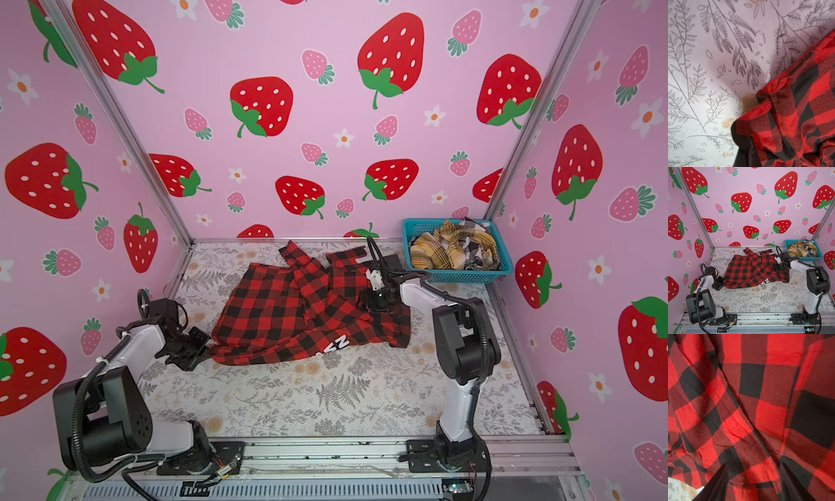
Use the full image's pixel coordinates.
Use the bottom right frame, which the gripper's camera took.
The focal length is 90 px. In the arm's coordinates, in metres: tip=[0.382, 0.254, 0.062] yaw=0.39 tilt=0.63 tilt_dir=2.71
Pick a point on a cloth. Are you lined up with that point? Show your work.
Cloth: at (751, 406)
Going straight down, the gripper lands at: (763, 456)
Error right in the image ≈ -0.014 m
Error up in the image ≈ 0.061 m
Image right, in the arm's axes = (cos(yaw), sin(yaw)) = (cos(0.39), sin(0.39)) = (0.925, 0.380)
Image up, in the arm's axes = (-sin(yaw), cos(yaw)) = (-0.380, 0.925)
Move = error right * image right + error up * image up = -0.014 * (0.925, 0.380) + 0.061 * (-0.380, 0.925) = (-0.036, 0.051) m
Goal = tip + move = (0.382, 0.254) + (-0.036, 0.051) = (0.346, 0.305) m
Length of the move = sqrt((-0.036)^2 + 0.051^2) = 0.062 m
Lined up (within 0.02 m)? 0.062 >= 0.02, so no
